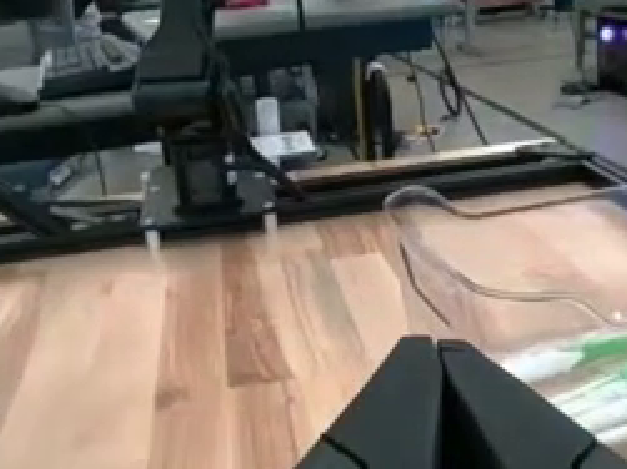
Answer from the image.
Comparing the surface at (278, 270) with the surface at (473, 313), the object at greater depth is the surface at (278, 270).
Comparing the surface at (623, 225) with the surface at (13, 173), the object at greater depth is the surface at (13, 173).
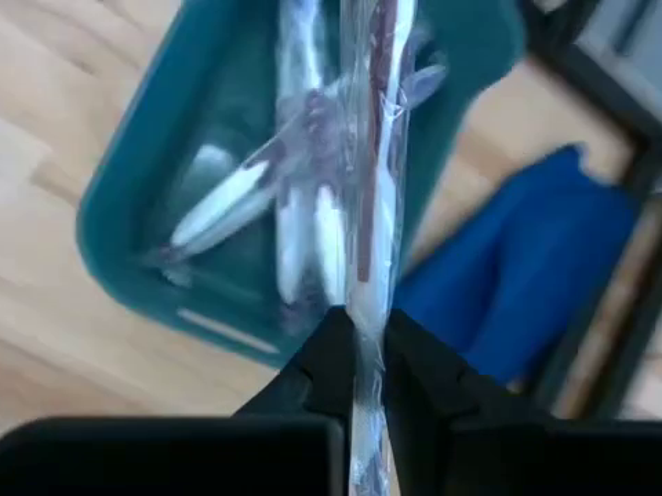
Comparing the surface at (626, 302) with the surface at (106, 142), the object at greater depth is the surface at (626, 302).
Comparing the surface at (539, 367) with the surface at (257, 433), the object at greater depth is the surface at (539, 367).
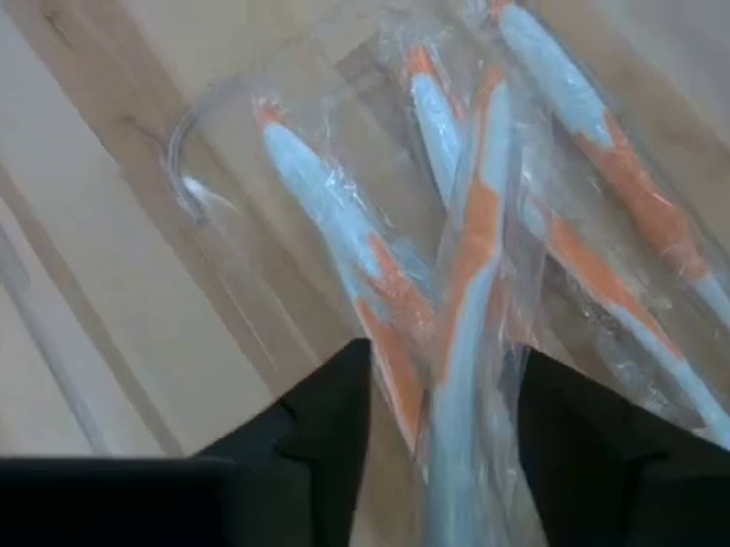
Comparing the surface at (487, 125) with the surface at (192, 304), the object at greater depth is the surface at (192, 304).
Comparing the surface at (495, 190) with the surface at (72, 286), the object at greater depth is the surface at (72, 286).
